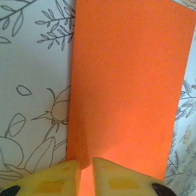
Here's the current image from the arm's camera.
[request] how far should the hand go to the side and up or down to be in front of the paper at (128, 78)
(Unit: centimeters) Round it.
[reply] 2 centimetres to the right, 4 centimetres up.
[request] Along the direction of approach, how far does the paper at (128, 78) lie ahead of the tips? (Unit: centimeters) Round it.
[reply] Approximately 2 centimetres.
